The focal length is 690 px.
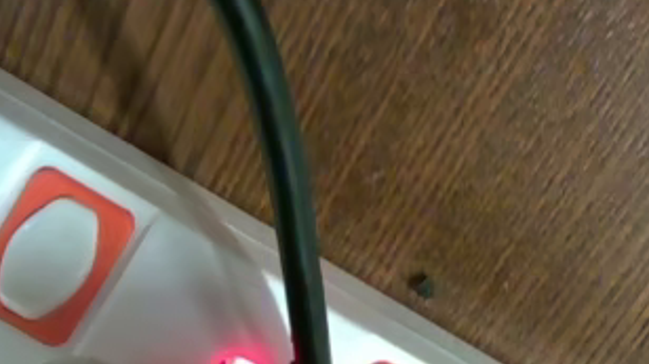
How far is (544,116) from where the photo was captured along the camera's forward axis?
107mm

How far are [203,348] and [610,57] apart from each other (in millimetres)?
75

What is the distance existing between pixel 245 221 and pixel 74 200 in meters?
0.025

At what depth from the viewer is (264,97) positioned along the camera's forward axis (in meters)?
0.085

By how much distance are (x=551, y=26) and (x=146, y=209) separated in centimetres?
6.6

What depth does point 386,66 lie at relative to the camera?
11.1 cm

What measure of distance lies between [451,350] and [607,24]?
0.185ft

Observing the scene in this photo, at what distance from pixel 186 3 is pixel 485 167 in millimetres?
54

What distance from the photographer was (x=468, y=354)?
11.0cm

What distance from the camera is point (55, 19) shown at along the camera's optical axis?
4.68 inches

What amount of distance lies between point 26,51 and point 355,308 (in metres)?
0.070

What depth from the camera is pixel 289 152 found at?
0.283 feet

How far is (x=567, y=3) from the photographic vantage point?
103 millimetres

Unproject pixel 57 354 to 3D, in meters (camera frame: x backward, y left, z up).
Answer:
(-0.102, 0.039, -0.025)

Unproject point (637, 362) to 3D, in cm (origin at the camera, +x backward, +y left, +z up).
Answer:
(-11.1, -5.4, -3.1)

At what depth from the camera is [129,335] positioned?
0.100 metres

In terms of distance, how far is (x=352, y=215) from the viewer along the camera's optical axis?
0.116 meters

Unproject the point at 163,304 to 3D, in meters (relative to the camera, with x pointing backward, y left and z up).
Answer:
(-0.099, 0.023, -0.018)
